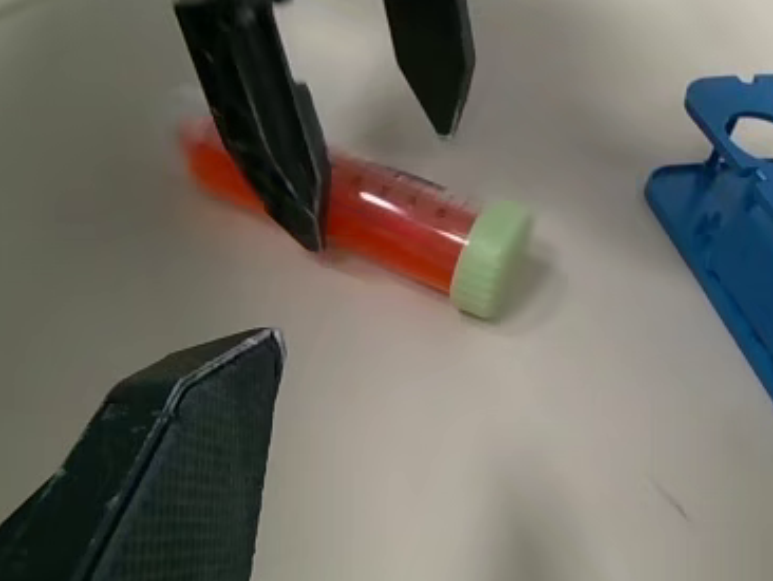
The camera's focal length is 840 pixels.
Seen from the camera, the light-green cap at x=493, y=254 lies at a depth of 23 cm.
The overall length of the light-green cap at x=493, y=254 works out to 3 cm.
